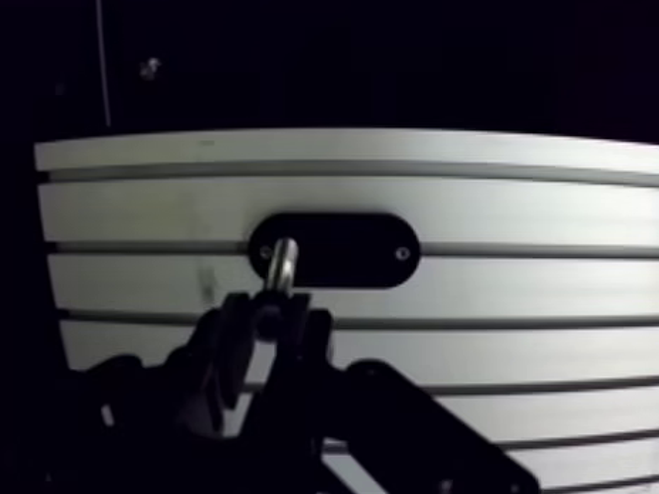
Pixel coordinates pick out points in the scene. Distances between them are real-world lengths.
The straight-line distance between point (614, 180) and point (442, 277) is 13.2cm.
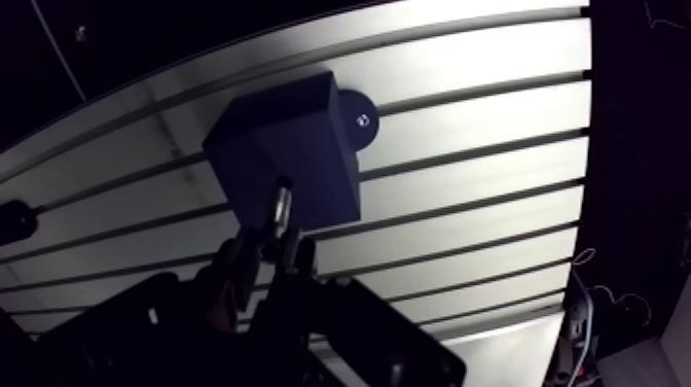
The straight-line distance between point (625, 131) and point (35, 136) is 179.6cm.
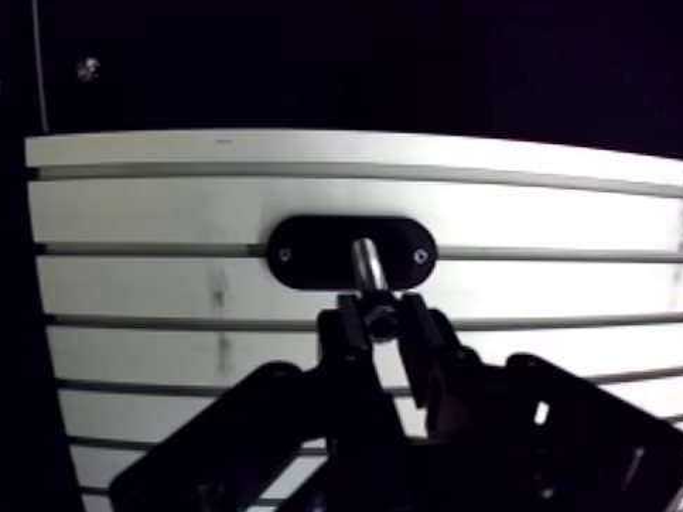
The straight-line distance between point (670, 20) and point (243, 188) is 33.5cm.
